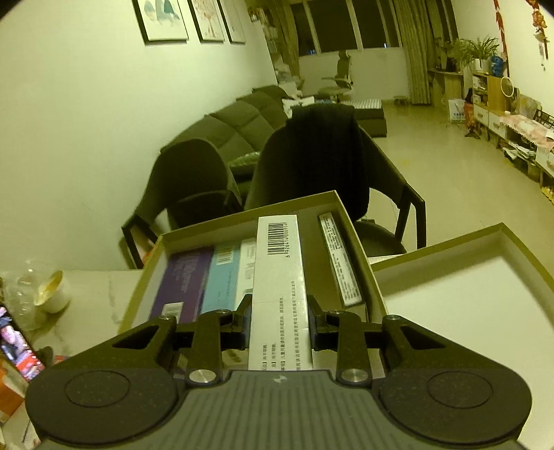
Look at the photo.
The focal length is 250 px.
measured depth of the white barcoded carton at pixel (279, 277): 12.8 centimeters
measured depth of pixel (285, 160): 78.9 centimeters
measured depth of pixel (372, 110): 248.5 centimeters
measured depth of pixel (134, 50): 91.2 centimeters
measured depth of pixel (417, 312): 27.0 centimeters
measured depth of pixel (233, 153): 149.1 centimeters
